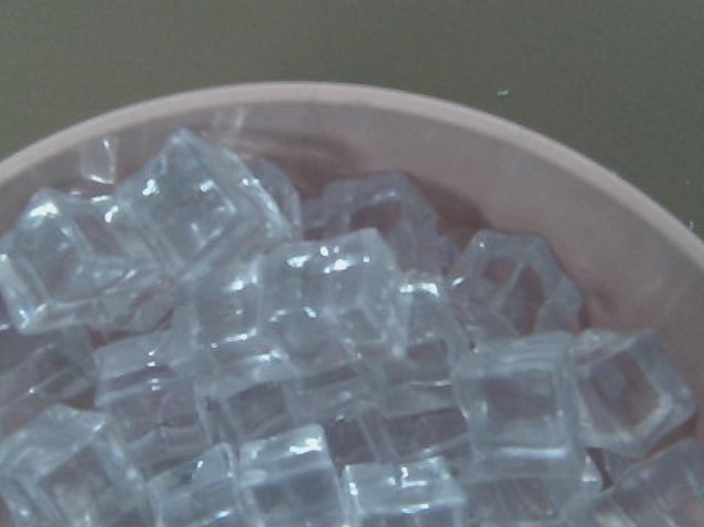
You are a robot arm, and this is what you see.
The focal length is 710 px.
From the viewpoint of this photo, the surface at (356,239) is 151 mm away.
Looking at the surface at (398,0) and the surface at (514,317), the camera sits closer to the surface at (514,317).
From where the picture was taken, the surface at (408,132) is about 140 mm away.
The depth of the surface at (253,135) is 144 mm.
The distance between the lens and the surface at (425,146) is 146 mm.
